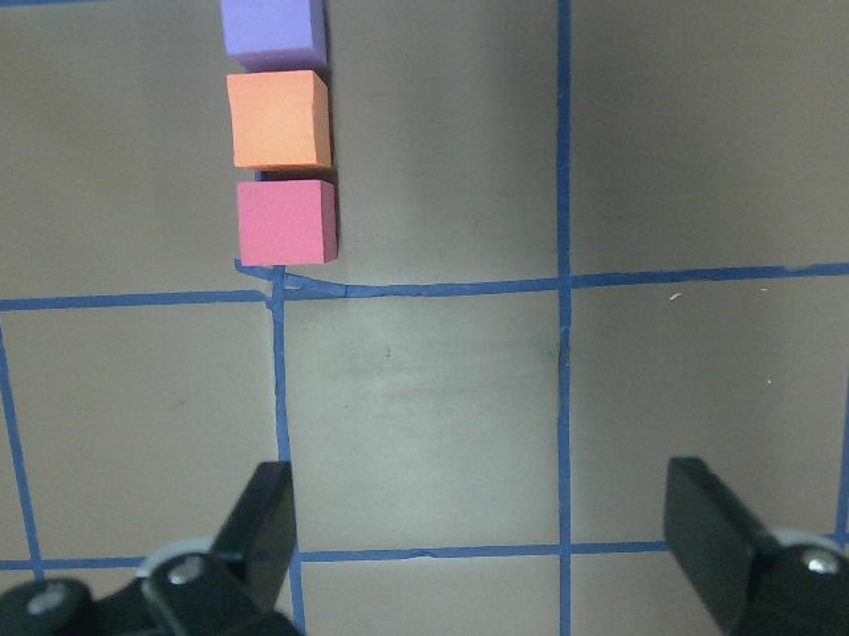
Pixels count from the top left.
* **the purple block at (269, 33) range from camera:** 414 millimeters
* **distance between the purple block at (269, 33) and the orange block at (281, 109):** 49 millimeters
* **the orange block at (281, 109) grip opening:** 67 millimeters
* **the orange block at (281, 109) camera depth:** 426 millimeters
